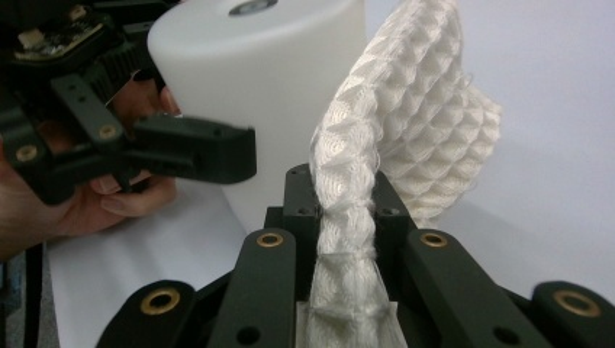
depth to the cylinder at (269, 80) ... 122mm
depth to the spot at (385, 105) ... 95mm
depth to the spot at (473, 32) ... 307mm
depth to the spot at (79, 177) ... 137mm
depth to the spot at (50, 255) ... 240mm
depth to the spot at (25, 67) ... 139mm
